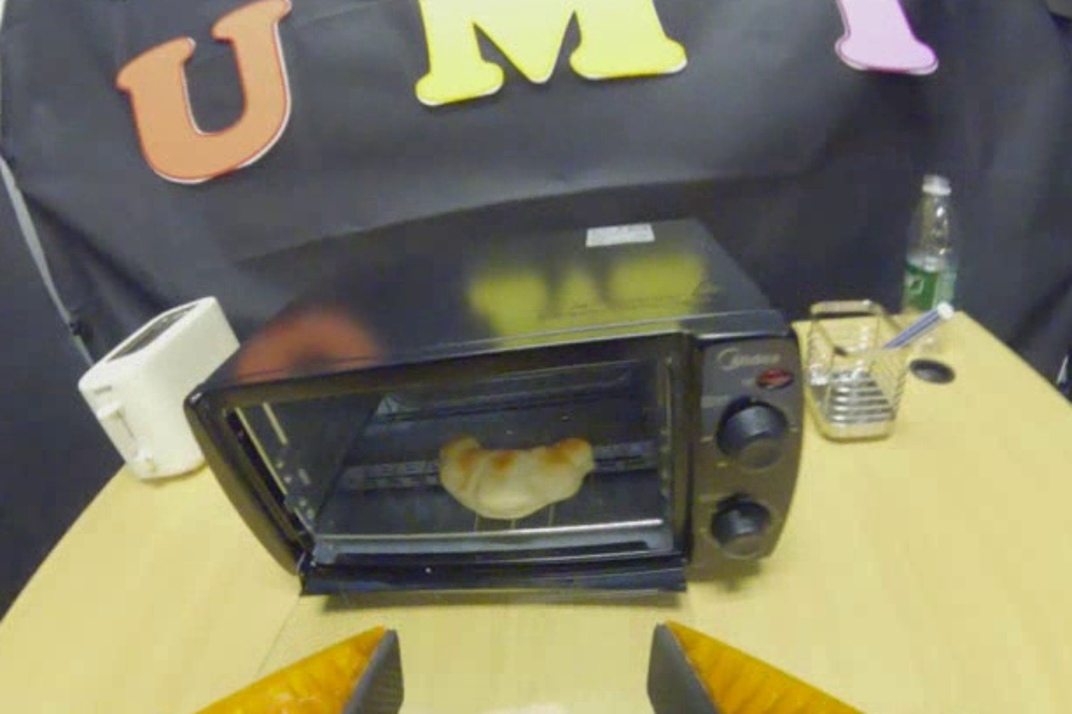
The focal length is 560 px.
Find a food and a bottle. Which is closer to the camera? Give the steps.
Food: at (506, 483), depth: about 35.7 cm
Bottle: at (932, 265), depth: about 46.5 cm
Compare the depths: 35.7 < 46.5
Closer: food
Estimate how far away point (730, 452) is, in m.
0.263
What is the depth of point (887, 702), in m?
0.214
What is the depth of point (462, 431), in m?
0.442
